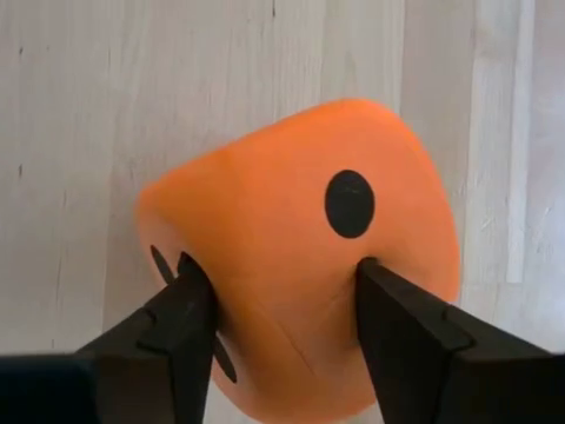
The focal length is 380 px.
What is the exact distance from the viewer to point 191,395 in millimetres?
74

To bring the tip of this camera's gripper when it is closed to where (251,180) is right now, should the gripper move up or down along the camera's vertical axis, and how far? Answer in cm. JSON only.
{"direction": "up", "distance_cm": 2.6}

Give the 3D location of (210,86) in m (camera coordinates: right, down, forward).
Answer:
(-0.029, -0.050, 0.152)

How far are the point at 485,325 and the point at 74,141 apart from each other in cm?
13.8

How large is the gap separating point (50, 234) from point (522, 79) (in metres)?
0.24

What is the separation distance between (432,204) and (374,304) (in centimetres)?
4.1

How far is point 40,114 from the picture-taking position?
13.1 cm

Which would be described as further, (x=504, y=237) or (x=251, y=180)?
(x=504, y=237)

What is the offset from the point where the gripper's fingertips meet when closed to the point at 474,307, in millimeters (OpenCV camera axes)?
(97, 31, 94)

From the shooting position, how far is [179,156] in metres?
0.15

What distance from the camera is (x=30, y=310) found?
5.18 inches

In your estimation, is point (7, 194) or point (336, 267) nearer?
point (336, 267)

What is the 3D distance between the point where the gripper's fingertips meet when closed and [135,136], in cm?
8.2

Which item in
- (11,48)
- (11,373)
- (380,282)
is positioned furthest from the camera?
(11,48)

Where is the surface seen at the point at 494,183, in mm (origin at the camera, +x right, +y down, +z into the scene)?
(109, -15, 206)

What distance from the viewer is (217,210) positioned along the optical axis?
0.09m

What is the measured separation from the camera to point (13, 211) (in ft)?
0.42

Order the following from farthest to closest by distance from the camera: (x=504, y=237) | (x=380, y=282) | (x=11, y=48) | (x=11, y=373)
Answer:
(x=504, y=237), (x=11, y=48), (x=380, y=282), (x=11, y=373)

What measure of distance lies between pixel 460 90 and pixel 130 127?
6.23 inches

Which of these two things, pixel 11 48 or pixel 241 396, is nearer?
pixel 241 396

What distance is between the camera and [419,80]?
7.37 inches

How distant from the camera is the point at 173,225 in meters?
0.09

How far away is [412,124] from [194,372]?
155mm

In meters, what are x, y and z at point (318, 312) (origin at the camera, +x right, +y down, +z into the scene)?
(0.009, 0.025, 0.096)

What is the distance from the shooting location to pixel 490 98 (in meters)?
0.20

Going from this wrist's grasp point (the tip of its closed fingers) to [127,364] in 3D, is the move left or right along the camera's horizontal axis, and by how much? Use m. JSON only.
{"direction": "left", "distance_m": 0.020}

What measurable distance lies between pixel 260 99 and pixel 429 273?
95 millimetres
